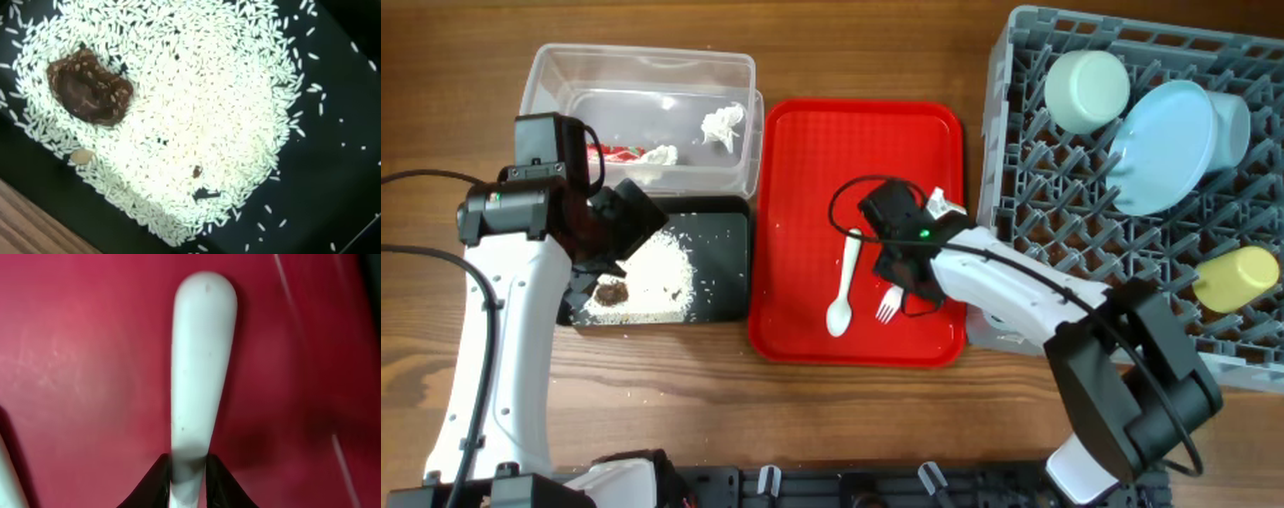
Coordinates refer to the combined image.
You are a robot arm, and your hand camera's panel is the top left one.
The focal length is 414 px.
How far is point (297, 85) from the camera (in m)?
0.241
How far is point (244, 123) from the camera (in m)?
0.242
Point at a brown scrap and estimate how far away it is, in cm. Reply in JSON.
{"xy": [89, 88], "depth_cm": 19.6}
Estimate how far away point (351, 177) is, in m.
0.263
